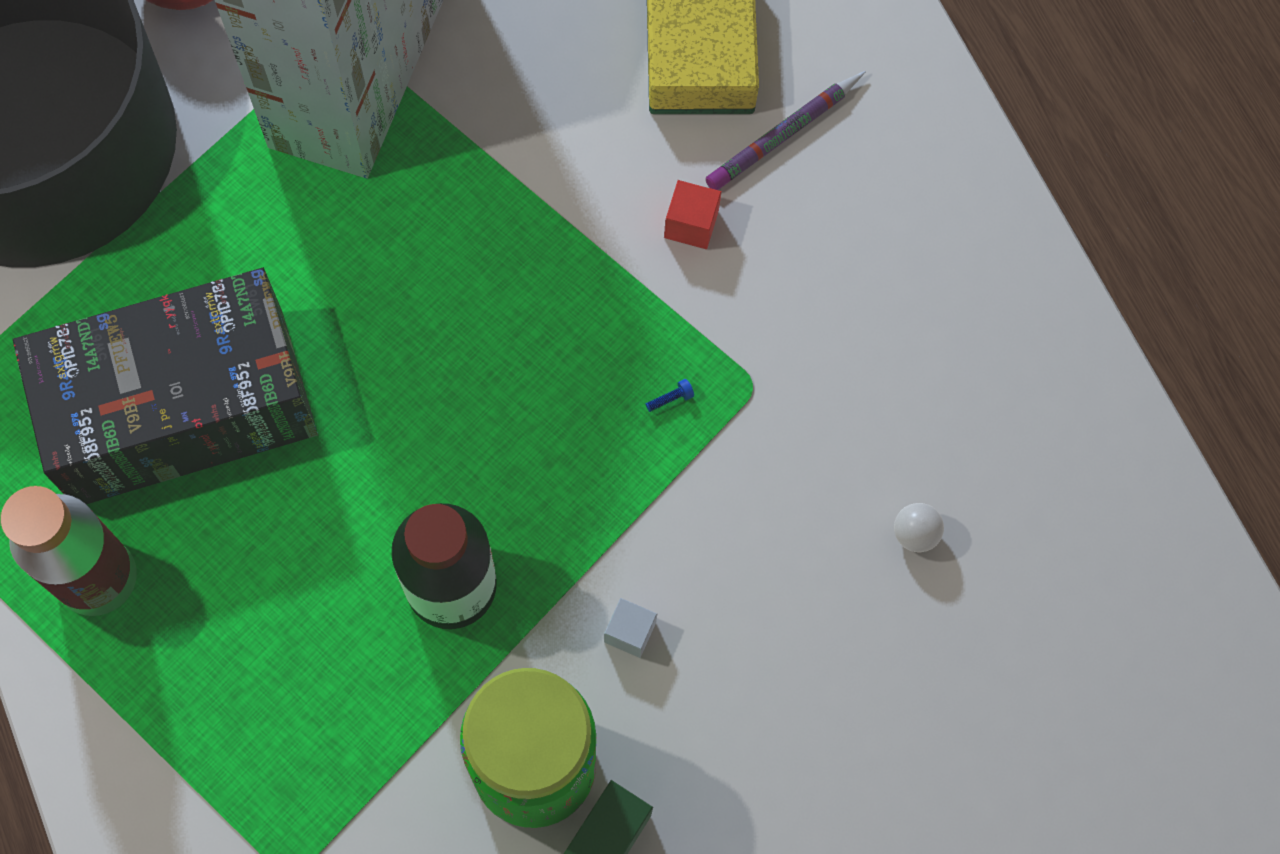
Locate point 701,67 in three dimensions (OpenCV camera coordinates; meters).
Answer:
(0.036, -0.211, 1.050)

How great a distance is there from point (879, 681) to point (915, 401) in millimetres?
163

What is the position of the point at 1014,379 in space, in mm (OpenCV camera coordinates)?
(215, -27, 1023)

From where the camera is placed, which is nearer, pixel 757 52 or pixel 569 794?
pixel 569 794

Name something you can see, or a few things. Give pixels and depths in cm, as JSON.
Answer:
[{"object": "bottle", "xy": [68, 550], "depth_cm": 87.8}, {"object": "pen", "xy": [780, 133], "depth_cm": 106.0}]

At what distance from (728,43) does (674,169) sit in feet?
0.26

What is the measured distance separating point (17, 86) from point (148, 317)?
21.1 cm

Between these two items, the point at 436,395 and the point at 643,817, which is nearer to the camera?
the point at 643,817

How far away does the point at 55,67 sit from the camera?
1068 millimetres

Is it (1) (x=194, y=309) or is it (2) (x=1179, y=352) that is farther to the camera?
(2) (x=1179, y=352)

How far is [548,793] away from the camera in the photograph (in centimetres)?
83.7

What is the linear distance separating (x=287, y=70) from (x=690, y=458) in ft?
1.00

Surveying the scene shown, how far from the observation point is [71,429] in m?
0.93

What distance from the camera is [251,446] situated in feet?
3.22

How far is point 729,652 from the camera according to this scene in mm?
967

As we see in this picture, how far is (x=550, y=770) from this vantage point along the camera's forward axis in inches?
32.76

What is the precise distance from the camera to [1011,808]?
943mm

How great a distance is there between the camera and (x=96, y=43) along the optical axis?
42.29 inches
